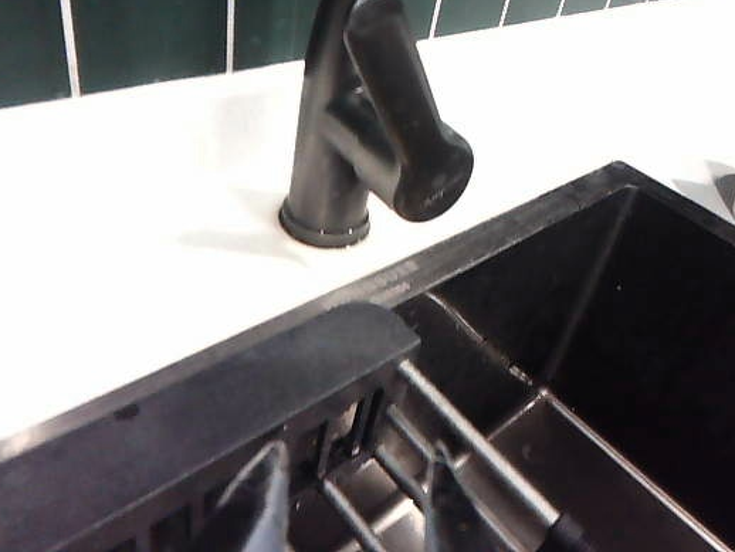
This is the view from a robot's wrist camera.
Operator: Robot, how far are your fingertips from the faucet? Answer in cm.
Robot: Something like 18.5 cm.
